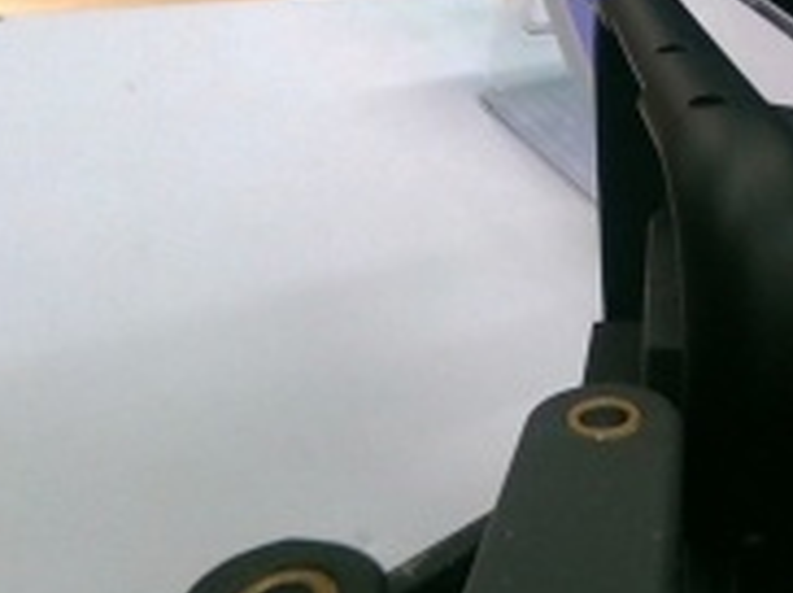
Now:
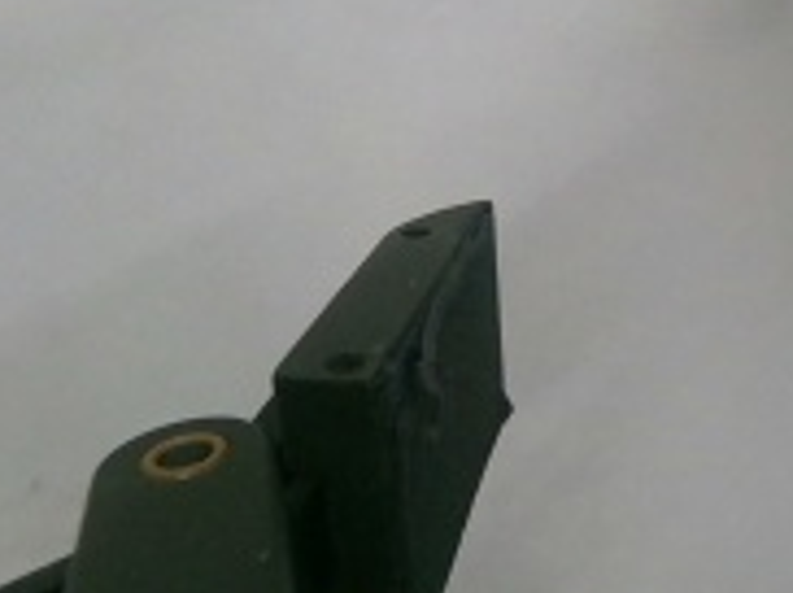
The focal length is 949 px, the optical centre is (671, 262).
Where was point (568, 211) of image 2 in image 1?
out of view
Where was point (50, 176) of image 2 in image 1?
out of view
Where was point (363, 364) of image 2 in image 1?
on the gripper
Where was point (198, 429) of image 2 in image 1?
on the gripper
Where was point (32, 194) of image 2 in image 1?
out of view
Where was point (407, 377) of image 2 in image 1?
on the gripper
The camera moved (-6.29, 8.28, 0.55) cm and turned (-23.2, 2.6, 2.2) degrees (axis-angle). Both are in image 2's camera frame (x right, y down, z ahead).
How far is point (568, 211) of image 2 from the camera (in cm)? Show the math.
Same point in image 1: out of view, so can't triangulate
Depth by eye ≈ 19.1 cm
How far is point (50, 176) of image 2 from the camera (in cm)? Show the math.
Same point in image 1: out of view, so can't triangulate
Depth by eye ≈ 15.7 cm
